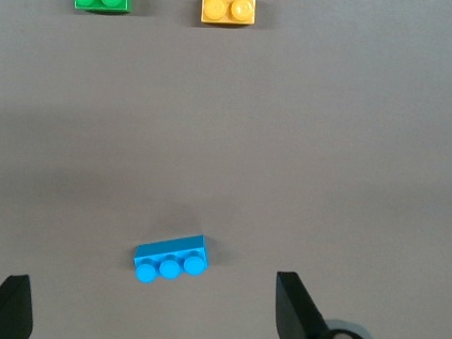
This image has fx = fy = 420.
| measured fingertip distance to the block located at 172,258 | 0.395 m |
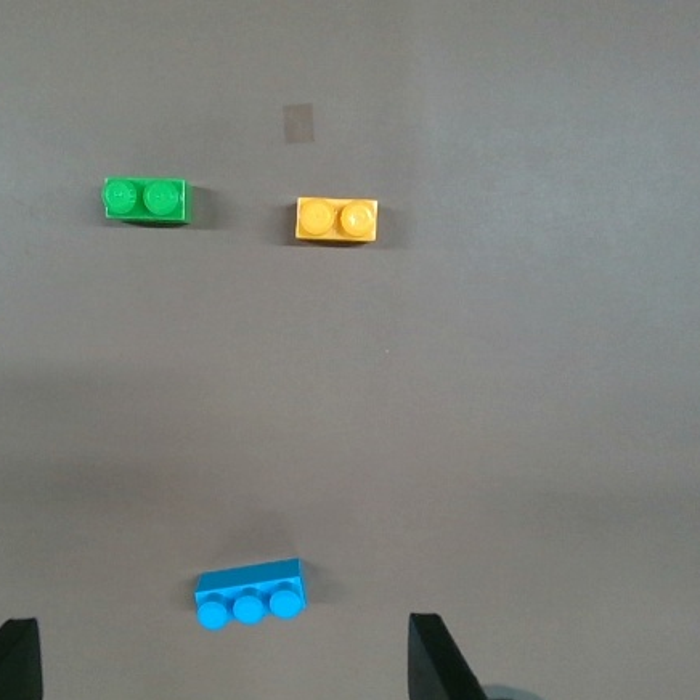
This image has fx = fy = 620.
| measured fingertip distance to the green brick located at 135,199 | 0.388 m |
